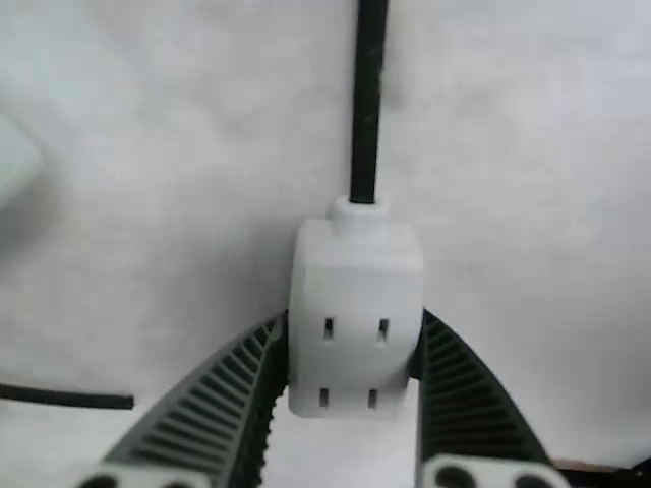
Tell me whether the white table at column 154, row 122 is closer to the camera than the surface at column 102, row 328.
yes
